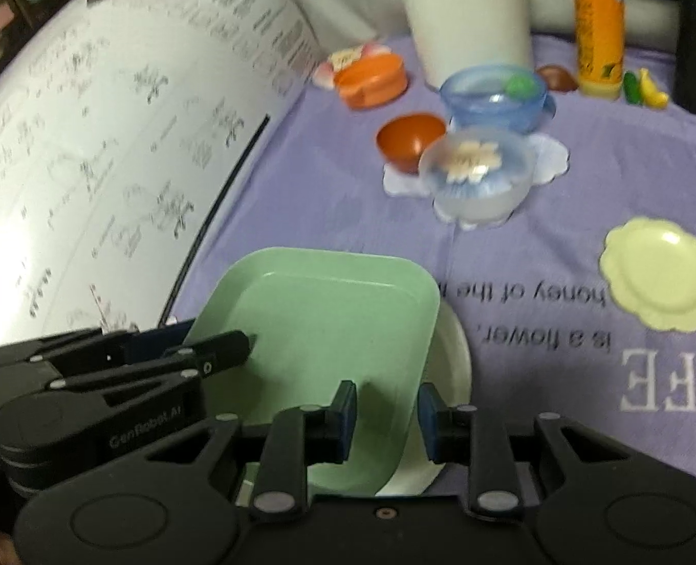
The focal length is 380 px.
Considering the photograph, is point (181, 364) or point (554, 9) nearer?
point (181, 364)

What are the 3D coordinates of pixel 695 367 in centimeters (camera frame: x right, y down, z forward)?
(21.1, 5.1, 15.5)

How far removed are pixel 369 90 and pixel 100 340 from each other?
1.247ft

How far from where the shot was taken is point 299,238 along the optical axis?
1.119ft

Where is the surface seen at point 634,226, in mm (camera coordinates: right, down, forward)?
(209, -44, 221)

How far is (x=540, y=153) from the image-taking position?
0.983 feet

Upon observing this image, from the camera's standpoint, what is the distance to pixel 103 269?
355 millimetres

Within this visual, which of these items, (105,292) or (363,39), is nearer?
(105,292)

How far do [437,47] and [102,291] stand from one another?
453 mm

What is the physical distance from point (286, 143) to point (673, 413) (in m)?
0.461

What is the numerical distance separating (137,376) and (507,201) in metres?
0.258

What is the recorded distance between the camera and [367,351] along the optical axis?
0.179 m

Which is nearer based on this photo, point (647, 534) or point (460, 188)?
point (647, 534)

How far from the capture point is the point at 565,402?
7.23 inches

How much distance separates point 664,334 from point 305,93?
506 mm

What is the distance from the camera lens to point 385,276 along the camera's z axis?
200 millimetres

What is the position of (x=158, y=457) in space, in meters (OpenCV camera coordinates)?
(-0.043, 0.037, 0.070)

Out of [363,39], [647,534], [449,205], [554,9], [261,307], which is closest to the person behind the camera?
[647,534]

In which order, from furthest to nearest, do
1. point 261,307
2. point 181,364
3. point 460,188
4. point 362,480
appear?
point 460,188
point 261,307
point 181,364
point 362,480

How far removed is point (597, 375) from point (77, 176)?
20.04 inches

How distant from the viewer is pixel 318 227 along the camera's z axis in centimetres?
34.0

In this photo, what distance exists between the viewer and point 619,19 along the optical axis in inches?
9.07

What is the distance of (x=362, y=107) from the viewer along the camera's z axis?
43.1cm
